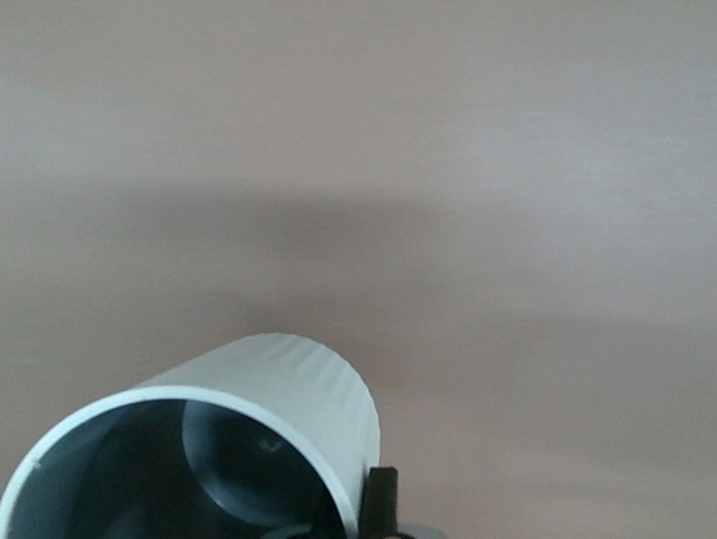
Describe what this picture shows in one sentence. A pale, hollow cylindrical object like a cup lies at the lower left, its dark open end facing the camera, against a plain, blurry beige-grey surface.
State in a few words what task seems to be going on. Possibly gripping a cup-like object
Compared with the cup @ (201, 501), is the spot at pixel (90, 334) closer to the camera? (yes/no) No
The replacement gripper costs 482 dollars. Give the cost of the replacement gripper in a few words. 482 dollars
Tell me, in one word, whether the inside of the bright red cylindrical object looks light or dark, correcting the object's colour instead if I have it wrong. White
